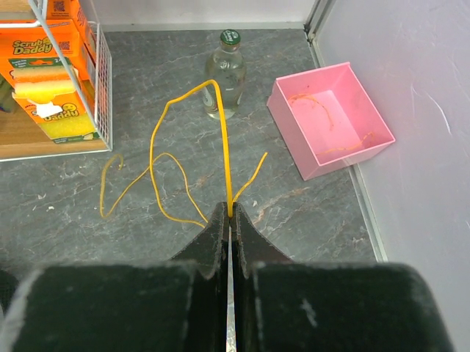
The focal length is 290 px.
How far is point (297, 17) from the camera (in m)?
0.649
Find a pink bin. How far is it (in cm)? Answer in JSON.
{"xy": [287, 132], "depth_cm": 50.1}
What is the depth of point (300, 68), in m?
0.596
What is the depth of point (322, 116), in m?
0.552
